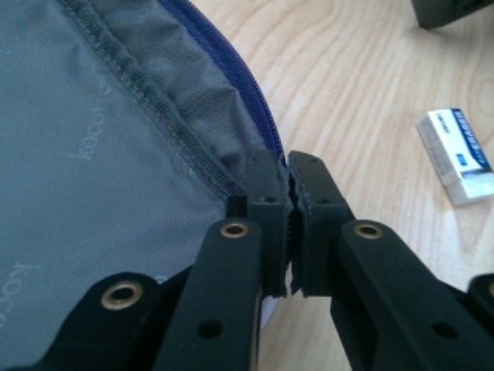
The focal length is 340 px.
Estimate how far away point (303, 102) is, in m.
0.158
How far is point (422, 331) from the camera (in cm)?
5.0
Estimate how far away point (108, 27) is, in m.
0.154
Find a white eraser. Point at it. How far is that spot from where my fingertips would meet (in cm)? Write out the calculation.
Where the fingertips would meet: pixel (290, 191), depth ≈ 11.2 cm
White eraser: pixel (459, 159), depth ≈ 14.2 cm
Ahead = object depth - fingertip depth = 14.2 - 11.2 = 3.0 cm
Right of the fingertips ≈ 7.5 cm
Down from the fingertips ≈ -1.3 cm
Total distance = √(ahead² + right² + down²) = √(3.0² + 7.5² + (-1.3)²) = 8.2 cm
